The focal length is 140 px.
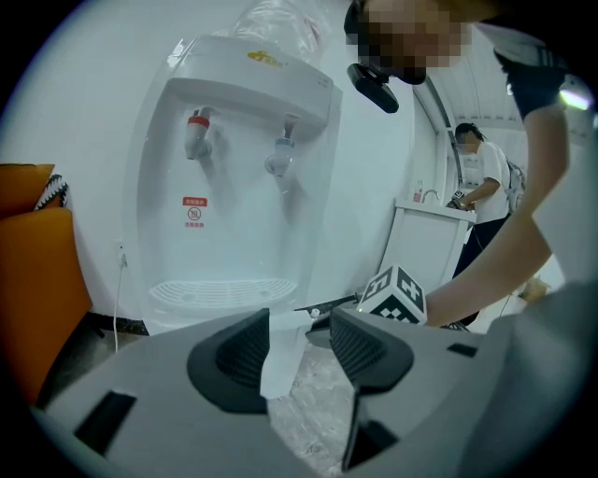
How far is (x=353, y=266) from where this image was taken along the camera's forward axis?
79.5cm

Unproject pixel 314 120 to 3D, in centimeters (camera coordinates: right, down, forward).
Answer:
(2.3, -19.0, 18.4)

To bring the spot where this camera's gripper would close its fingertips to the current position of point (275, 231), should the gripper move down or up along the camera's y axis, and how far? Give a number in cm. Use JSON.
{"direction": "up", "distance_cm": 6.7}

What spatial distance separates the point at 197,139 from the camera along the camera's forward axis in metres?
0.112

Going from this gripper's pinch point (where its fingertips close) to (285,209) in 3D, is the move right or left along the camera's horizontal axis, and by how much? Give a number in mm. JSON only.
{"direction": "left", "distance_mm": 33}

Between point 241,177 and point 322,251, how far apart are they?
1.700ft

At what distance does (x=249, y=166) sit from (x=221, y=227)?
0.323 feet

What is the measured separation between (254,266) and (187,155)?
0.611 ft

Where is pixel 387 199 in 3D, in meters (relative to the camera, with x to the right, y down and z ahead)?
(0.552, -0.260, 0.792)

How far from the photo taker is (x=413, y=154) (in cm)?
86.1

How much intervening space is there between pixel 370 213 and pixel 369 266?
14.43 inches

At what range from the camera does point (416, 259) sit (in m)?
0.741

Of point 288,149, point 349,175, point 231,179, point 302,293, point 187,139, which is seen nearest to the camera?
point 187,139

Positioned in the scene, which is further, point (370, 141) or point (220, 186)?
point (370, 141)

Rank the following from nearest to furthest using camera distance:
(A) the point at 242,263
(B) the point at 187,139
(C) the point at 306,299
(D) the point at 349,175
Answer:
(B) the point at 187,139
(A) the point at 242,263
(D) the point at 349,175
(C) the point at 306,299

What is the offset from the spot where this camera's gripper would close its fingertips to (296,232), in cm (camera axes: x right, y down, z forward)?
(-1.4, -6.6, 13.3)

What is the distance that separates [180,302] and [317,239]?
0.752 feet

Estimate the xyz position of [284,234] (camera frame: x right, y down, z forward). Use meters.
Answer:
(-0.027, -0.009, 0.242)

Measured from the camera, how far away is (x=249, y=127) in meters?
0.168

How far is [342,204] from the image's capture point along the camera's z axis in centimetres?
62.8

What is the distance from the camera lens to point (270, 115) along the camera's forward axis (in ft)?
0.565

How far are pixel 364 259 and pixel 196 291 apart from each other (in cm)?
86.3

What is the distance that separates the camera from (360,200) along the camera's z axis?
0.677 m

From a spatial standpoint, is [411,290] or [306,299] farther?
[306,299]

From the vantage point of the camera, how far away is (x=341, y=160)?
1.838ft

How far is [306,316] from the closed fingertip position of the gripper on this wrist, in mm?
168
